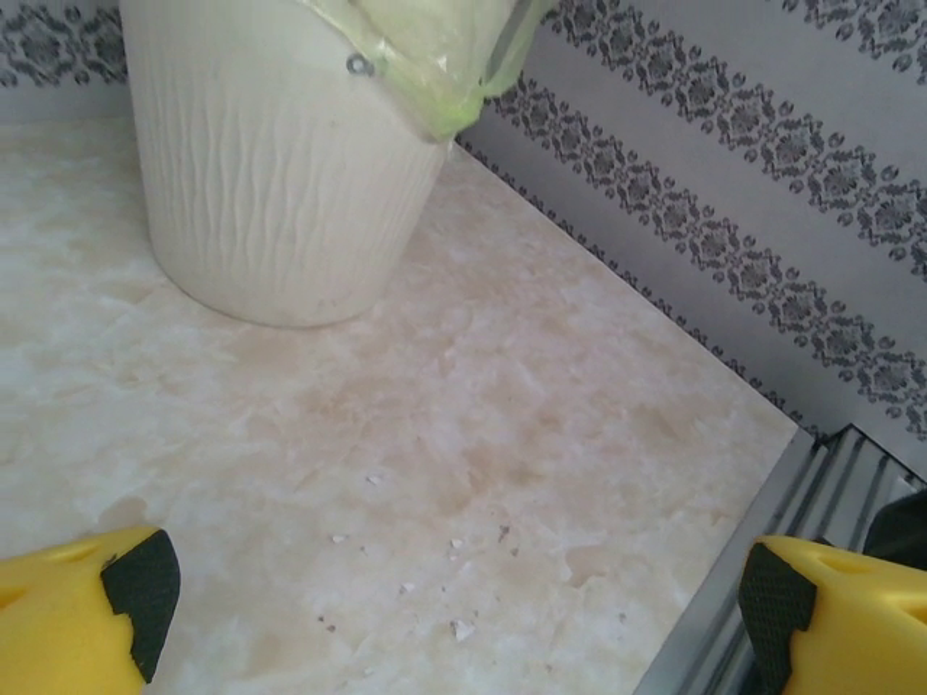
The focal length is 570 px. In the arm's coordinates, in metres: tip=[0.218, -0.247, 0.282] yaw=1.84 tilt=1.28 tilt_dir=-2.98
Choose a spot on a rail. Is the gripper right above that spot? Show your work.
Rail: at (713, 591)
Spot straight below the gripper: below the picture
Gap right in the picture ≈ 0.305 m
Gap up in the picture ≈ 0.145 m
Picture right, in the arm's axes = (cos(yaw), sin(yaw)) = (cos(1.84), sin(1.84)) = (-0.266, 0.964)
Picture up, in the arm's axes = (-sin(yaw), cos(yaw)) = (-0.964, -0.266)
Move = gap right * picture right + gap up * picture up = 0.305 * (-0.266, 0.964) + 0.145 * (-0.964, -0.266) = (-0.221, 0.255) m
New position = tip + move = (0.218, -0.247) + (-0.221, 0.255) = (-0.003, 0.008) m
Length of the move = sqrt((-0.221)^2 + 0.255^2) = 0.337 m
Lined up (within 0.02 m)? 0.337 >= 0.02, so no
